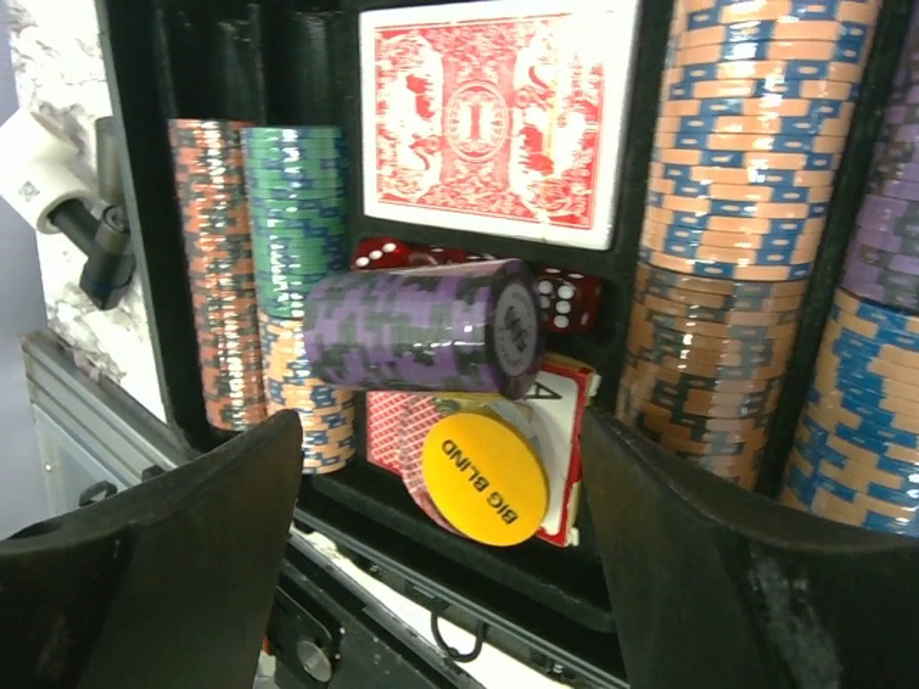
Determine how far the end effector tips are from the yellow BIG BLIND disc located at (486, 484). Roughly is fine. Approximately 5 cm.
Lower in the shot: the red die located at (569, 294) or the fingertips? The fingertips.
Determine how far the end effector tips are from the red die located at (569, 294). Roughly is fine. Approximately 6 cm.
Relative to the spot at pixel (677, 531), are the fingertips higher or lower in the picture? Higher.
